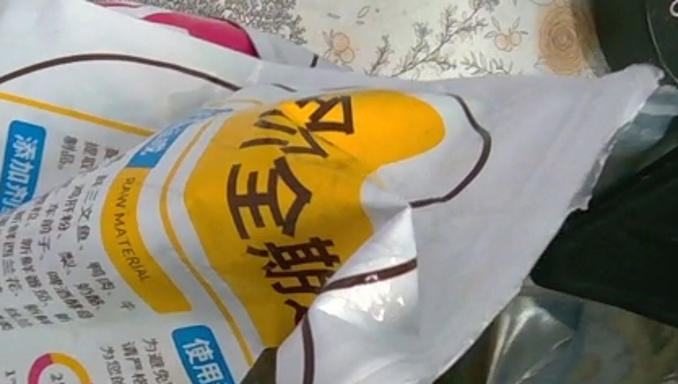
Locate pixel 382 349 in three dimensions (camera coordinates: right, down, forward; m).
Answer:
(0.007, 0.025, 0.111)

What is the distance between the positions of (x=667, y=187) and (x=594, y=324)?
0.184 ft

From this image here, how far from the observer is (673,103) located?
19.7 cm

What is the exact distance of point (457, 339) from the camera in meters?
0.11

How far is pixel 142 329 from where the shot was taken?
0.476ft

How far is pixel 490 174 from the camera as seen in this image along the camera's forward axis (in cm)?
13.3

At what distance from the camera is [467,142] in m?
0.14

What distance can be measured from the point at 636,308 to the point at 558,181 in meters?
0.10

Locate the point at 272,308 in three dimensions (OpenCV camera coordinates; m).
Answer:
(-0.013, 0.023, 0.136)

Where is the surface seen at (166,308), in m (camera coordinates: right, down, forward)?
(-0.036, 0.024, 0.143)

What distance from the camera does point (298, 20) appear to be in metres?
0.38

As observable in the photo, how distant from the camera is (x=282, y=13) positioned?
1.236 ft

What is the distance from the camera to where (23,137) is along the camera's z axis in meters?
0.18

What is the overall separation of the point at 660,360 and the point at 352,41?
0.780 ft

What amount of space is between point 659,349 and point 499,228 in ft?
0.43

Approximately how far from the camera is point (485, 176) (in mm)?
133
